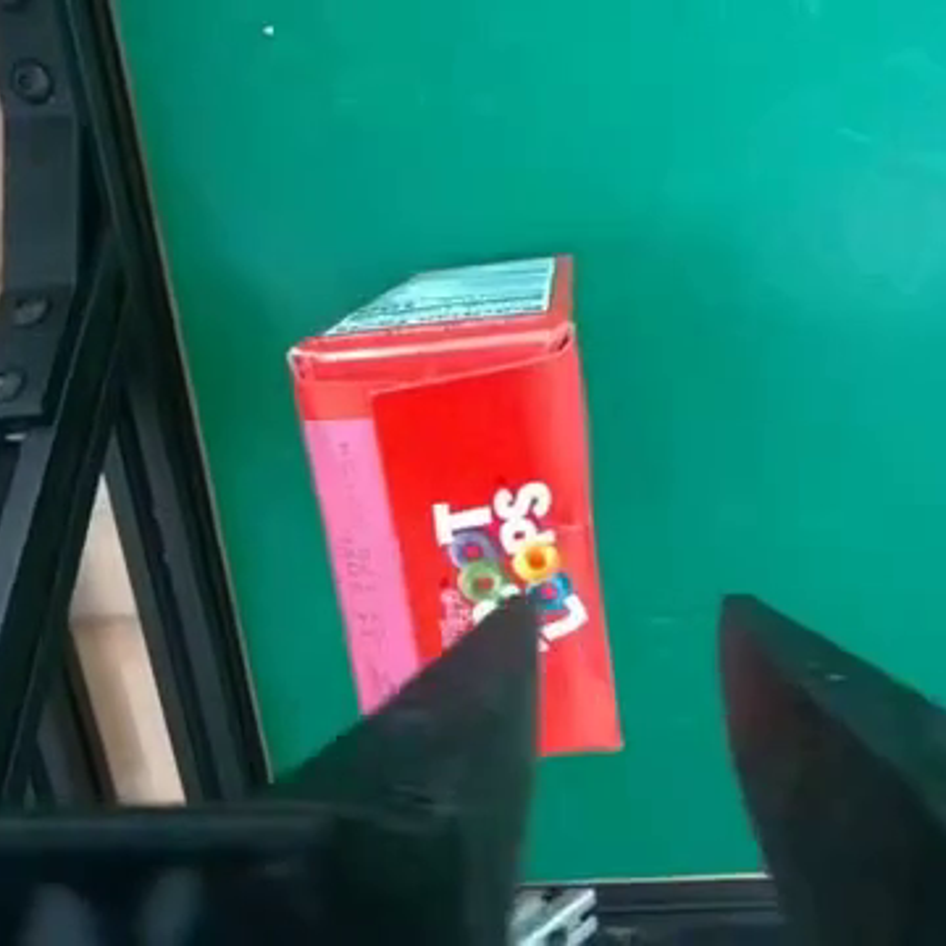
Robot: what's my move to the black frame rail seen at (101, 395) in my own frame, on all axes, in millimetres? 112 mm to the left / 9 mm up / 88 mm forward.
